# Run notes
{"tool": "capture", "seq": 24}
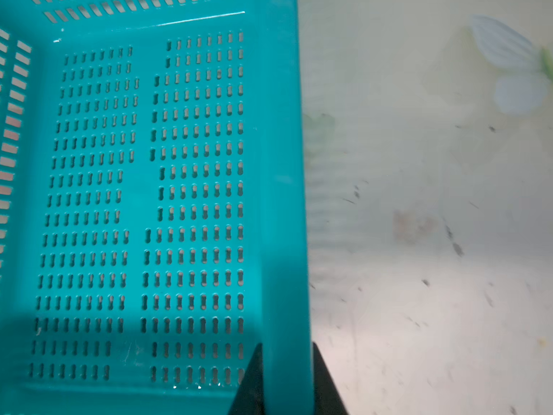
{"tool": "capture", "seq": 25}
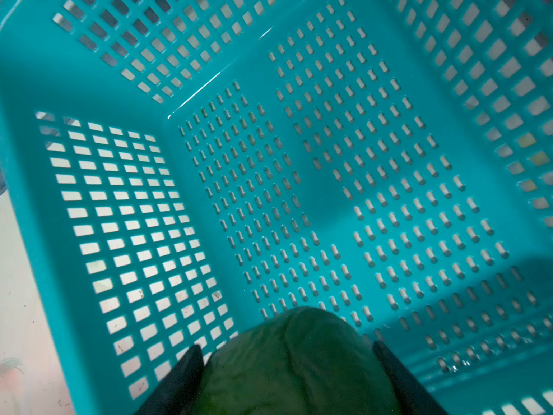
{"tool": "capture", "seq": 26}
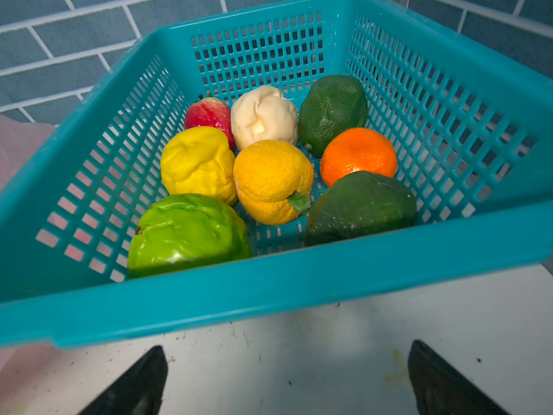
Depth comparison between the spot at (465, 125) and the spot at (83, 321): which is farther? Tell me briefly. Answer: The spot at (465, 125) is deeper.
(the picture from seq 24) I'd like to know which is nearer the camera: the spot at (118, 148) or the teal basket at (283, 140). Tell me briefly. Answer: Pretty sure it's the teal basket at (283, 140).
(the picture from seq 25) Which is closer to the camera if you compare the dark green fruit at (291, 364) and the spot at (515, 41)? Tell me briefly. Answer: The dark green fruit at (291, 364) is the nearer one.
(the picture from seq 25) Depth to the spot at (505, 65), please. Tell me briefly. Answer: Close to 11.7cm.
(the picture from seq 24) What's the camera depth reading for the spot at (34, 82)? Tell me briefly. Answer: About 20.5cm.
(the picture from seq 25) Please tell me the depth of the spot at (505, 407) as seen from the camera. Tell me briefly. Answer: It's about 12.8cm away.
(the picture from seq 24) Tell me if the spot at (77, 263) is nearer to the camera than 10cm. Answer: No.
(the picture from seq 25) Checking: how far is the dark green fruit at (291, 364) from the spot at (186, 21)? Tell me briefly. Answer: Looks like 20.5cm.
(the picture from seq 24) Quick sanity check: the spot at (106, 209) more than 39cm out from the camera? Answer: No.
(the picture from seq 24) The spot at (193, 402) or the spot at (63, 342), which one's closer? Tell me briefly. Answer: It looks like the spot at (193, 402) is nearer.
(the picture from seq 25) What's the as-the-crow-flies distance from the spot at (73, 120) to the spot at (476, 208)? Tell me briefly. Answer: 27.0cm or so.
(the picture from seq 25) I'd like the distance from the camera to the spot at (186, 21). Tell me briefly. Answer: It's about 17.4cm away.
